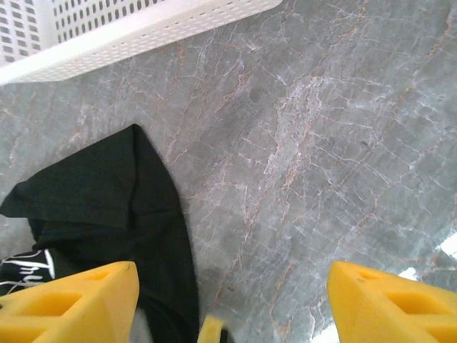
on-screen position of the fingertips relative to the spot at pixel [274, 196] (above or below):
Below
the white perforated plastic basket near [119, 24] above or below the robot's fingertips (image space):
Above
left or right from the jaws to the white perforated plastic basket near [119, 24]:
Left
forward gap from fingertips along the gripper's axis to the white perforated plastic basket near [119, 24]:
139 millimeters
